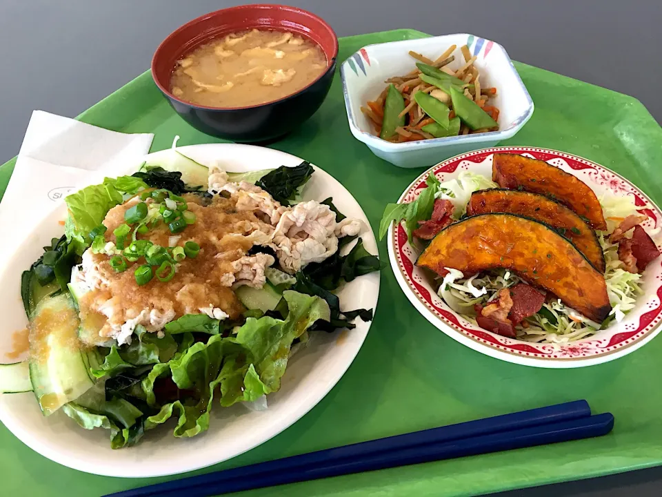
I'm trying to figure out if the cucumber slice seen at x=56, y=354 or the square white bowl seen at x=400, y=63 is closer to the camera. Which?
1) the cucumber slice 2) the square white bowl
1)
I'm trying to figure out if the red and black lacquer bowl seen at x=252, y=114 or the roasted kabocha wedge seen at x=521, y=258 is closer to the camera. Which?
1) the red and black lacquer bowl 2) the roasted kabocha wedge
2)
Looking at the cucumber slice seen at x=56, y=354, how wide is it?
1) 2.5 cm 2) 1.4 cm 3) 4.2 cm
1)
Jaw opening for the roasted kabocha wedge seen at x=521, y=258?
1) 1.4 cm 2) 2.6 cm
2)
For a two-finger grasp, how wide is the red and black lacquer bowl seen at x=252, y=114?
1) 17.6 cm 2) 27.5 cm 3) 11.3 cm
3)
